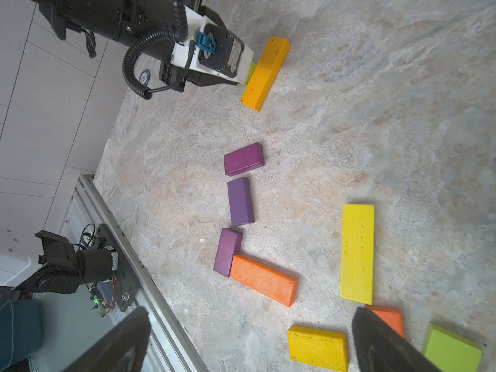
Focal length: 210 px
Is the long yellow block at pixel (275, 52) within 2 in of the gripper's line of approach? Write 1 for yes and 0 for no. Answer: 0
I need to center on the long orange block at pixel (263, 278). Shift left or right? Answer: Easy: right.
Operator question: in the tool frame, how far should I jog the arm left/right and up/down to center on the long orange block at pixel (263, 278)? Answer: The gripper should go 1.4 cm to the right and 11.5 cm down.
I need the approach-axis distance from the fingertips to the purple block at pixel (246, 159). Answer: 22.7 cm more.
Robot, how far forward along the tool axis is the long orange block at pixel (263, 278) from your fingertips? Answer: 13.1 cm or so.
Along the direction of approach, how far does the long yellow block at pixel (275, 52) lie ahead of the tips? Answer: Looks like 28.2 cm.
